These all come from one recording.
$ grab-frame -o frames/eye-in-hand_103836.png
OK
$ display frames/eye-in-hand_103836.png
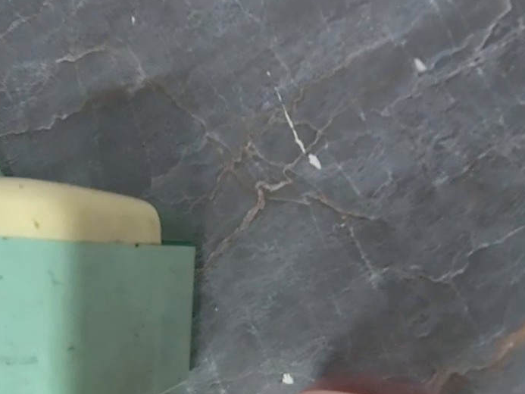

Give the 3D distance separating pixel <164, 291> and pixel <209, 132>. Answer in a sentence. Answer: The segment joining pixel <164, 291> and pixel <209, 132> has a length of 2.6 inches.
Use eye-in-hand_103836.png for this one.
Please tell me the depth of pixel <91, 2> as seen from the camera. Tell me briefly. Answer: Looking through the camera, pixel <91, 2> is about 9.2 inches away.
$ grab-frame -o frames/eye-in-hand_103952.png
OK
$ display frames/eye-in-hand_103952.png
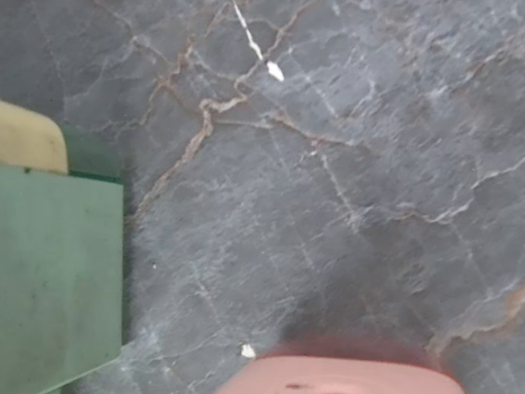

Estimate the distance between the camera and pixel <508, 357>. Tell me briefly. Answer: In camera coordinates, pixel <508, 357> has a depth of 5.2 inches.
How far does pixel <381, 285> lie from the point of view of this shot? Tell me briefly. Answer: The picture puts pixel <381, 285> at a depth of 5.6 inches.
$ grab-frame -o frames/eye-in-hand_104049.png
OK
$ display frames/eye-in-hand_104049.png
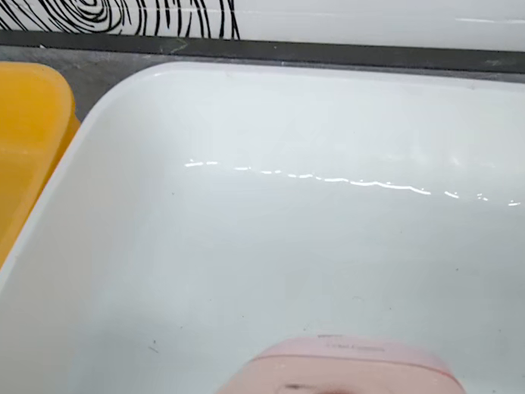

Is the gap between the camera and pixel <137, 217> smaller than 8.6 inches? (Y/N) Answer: N
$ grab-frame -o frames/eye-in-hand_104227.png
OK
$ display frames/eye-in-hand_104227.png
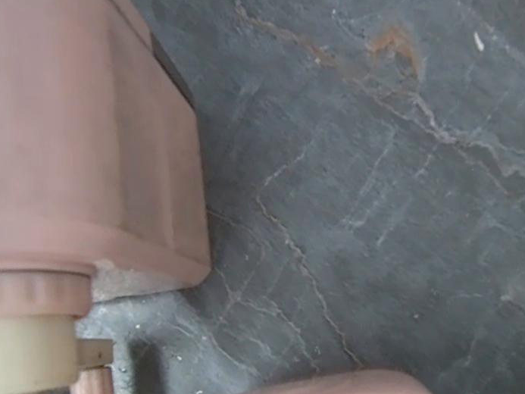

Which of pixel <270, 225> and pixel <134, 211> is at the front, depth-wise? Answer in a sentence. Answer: Looking at pixel <270, 225> and pixel <134, 211>, what sits nearer the lens is pixel <134, 211>.
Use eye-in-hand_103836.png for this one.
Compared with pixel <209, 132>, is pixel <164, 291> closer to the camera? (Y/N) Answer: Y
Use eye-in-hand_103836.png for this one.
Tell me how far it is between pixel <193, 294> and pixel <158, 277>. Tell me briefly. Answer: Straight-line distance, pixel <193, 294> to pixel <158, 277>: 1.5 inches.
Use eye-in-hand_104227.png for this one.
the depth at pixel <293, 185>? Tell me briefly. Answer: Judging by eye, pixel <293, 185> is 6.4 inches from the camera.
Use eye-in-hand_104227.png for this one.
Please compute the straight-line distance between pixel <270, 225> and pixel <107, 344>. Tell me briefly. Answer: The Euclidean distance from pixel <270, 225> to pixel <107, 344> measures 2.3 inches.
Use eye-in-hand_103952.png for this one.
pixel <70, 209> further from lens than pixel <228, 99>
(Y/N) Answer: N
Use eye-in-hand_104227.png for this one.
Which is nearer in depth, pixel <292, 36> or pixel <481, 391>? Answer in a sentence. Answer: Between pixel <292, 36> and pixel <481, 391>, the lens is nearest to pixel <481, 391>.
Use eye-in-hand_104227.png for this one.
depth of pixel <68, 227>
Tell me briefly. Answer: The depth of pixel <68, 227> is 3.5 inches.
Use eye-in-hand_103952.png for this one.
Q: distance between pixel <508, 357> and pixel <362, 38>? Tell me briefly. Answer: Pixel <508, 357> and pixel <362, 38> sit about 3.7 inches from each other.
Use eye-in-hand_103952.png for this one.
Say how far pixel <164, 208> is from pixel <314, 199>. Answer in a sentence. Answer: The actual distance between pixel <164, 208> and pixel <314, 199> is close to 1.9 inches.
